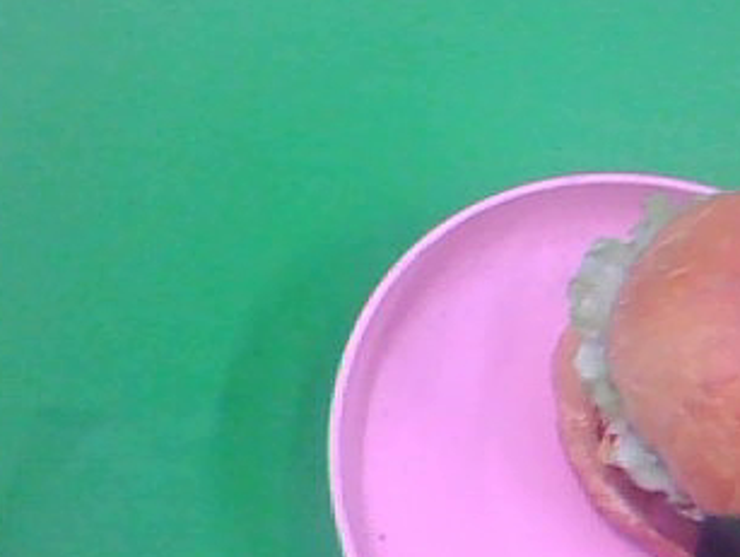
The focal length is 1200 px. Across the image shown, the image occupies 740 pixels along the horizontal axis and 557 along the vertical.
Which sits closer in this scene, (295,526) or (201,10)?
(295,526)

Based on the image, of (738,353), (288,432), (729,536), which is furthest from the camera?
(288,432)

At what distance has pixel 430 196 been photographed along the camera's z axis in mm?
439

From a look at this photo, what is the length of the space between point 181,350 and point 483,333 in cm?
10.1

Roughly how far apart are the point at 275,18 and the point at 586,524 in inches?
9.01

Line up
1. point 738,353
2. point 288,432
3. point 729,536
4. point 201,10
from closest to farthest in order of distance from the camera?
point 729,536
point 738,353
point 288,432
point 201,10

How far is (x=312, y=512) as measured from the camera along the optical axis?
1.228ft

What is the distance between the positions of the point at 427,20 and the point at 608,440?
0.674ft

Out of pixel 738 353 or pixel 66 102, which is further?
pixel 66 102

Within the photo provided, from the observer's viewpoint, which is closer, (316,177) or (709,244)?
(709,244)

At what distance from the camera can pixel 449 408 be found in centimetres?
39.4

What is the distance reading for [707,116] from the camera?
471 millimetres

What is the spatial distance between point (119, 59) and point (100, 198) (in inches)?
2.53

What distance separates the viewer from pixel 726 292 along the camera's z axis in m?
0.317

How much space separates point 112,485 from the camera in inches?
14.69

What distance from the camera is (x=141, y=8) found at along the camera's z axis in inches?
18.53

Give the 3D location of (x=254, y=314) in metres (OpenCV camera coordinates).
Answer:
(-0.039, 0.012, 0.408)

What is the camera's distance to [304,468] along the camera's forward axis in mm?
381

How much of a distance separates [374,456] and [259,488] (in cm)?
3.8

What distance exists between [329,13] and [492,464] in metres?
0.197

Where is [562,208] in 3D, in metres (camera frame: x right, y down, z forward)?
(0.067, -0.024, 0.418)

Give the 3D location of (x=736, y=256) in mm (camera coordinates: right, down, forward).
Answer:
(97, -6, 322)

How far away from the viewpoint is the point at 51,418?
0.383 metres
